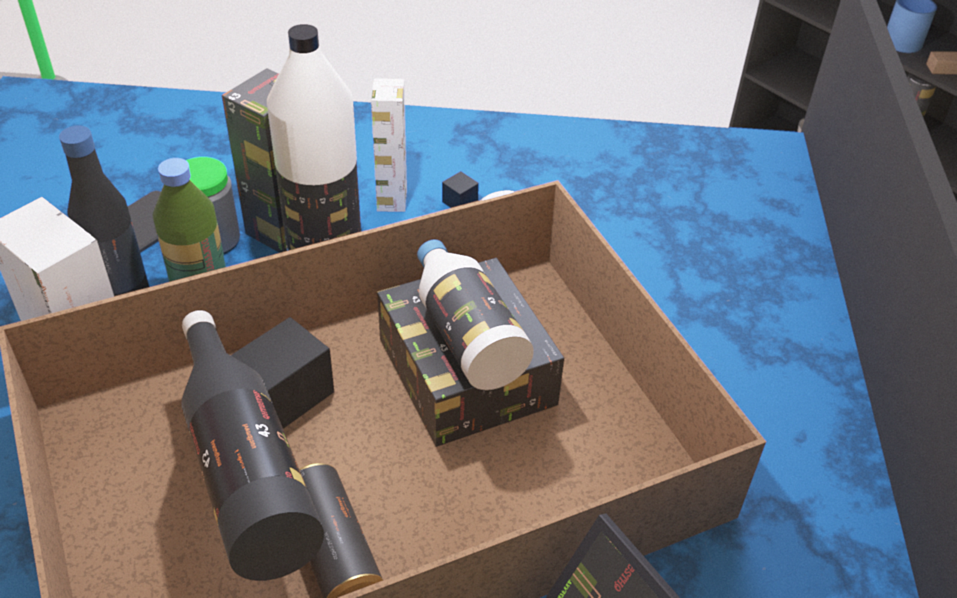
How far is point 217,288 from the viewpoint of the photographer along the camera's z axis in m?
1.047

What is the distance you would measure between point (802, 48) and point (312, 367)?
1577 millimetres

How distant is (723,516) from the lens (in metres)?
0.970

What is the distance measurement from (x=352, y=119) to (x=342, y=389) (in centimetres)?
28.5

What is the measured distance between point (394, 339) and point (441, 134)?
0.441 metres

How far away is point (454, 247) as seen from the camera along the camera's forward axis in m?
1.153

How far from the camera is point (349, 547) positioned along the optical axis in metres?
0.888

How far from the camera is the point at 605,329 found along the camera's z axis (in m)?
1.136

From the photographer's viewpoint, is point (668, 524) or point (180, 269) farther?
point (180, 269)

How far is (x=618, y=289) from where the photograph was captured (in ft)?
3.540

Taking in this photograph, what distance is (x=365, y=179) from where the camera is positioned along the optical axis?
1341 mm

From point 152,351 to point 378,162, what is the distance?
356mm

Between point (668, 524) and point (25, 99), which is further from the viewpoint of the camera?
point (25, 99)

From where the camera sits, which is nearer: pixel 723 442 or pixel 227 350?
pixel 723 442

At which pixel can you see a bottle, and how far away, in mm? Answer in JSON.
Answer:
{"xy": [102, 212], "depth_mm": 1049}

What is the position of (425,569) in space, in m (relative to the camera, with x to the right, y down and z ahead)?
(-0.041, 0.212, 0.803)

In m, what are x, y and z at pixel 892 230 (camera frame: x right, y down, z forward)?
(0.432, -0.072, 1.069)

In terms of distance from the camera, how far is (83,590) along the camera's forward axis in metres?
0.909
